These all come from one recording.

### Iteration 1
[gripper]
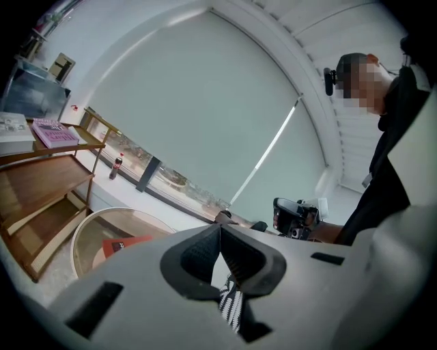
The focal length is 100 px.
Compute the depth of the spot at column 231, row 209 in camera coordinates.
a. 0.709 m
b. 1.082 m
b
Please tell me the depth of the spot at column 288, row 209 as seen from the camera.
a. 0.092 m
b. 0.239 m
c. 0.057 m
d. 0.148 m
b
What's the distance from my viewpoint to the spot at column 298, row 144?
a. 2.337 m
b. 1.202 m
b
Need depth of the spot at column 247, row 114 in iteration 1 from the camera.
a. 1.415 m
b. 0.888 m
b
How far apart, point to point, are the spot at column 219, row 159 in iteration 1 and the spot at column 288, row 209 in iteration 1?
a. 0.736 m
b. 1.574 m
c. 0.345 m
a

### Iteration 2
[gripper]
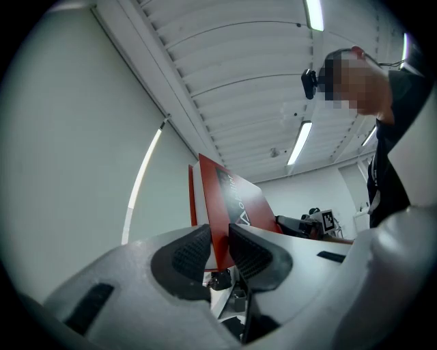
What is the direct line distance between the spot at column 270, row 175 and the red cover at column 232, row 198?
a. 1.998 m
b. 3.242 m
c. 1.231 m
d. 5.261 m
b
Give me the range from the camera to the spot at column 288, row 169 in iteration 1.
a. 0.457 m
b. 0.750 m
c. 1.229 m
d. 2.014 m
c
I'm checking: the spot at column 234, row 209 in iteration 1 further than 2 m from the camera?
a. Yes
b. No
b
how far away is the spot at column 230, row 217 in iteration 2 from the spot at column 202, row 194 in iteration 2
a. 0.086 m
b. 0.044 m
b
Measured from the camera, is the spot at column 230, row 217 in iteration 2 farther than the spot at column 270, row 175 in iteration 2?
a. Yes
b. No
b
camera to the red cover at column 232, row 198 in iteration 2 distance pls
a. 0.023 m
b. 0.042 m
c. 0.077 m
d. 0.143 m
d
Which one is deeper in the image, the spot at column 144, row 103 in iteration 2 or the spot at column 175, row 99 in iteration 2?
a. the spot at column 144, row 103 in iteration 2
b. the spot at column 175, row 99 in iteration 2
b
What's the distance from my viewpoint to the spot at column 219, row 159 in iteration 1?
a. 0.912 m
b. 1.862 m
a
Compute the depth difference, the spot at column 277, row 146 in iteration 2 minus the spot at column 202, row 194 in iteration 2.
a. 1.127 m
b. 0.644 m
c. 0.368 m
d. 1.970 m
d
